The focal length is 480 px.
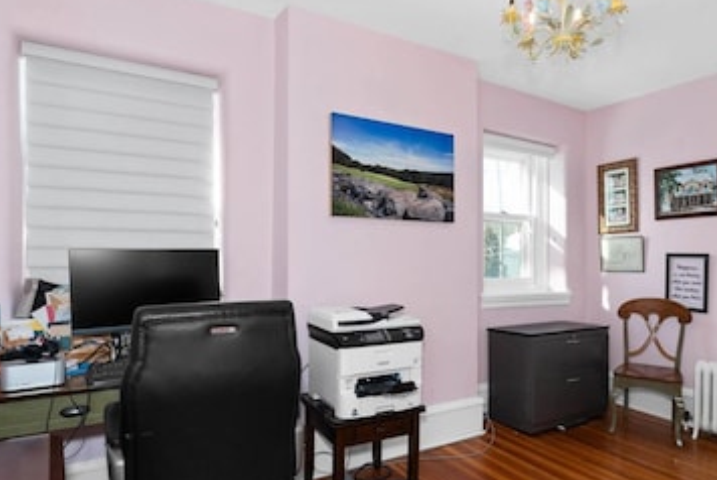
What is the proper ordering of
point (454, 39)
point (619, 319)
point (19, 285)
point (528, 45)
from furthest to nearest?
point (619, 319) → point (454, 39) → point (19, 285) → point (528, 45)

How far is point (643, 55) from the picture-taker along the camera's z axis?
10.4 ft

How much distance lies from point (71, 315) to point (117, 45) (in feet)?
4.62

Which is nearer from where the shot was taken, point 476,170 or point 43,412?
point 43,412

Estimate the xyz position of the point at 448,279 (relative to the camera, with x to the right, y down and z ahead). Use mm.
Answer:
(663, 278, 3339)

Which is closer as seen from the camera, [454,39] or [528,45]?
[528,45]

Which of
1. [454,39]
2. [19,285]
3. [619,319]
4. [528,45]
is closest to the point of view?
[528,45]

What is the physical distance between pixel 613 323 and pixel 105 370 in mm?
3810

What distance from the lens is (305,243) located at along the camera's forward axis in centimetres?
290

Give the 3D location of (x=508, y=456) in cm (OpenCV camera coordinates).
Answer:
(101, 143, 304)

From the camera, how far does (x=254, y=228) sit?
9.84 ft

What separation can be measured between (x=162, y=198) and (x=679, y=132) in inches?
150

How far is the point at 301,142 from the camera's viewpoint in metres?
2.89

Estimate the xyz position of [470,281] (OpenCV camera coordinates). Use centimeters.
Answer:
(84, 30, 341)

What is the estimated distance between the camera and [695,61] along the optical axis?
10.5 feet

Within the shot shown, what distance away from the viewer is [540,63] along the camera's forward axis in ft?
11.4

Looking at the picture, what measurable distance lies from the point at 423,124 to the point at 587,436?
2.56 m

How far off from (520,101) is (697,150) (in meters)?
1.46

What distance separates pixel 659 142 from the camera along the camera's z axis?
3738 mm

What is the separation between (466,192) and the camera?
3.41 metres

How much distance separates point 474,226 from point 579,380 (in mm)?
1462

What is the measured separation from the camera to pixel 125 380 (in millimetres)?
1625
